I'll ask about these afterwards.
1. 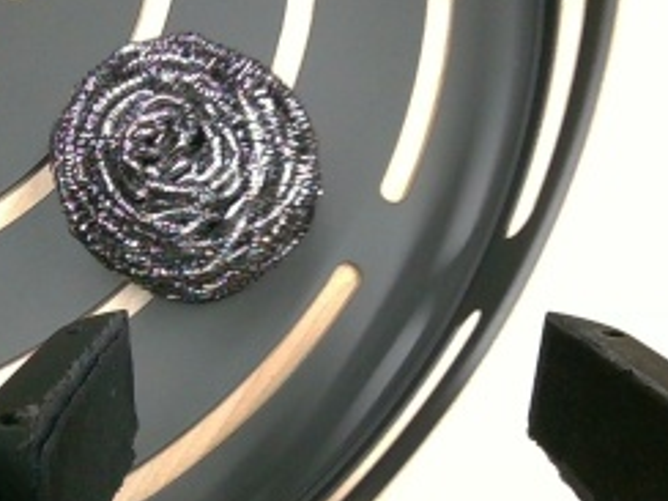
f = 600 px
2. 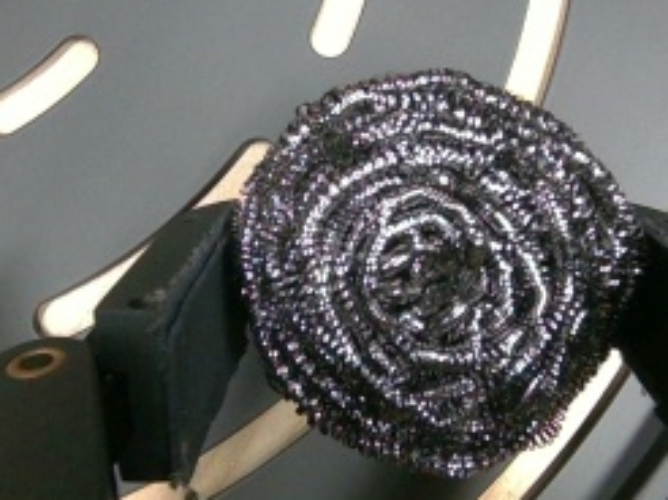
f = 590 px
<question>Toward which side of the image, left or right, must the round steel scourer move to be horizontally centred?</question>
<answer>left</answer>
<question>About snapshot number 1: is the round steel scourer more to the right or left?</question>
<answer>left</answer>
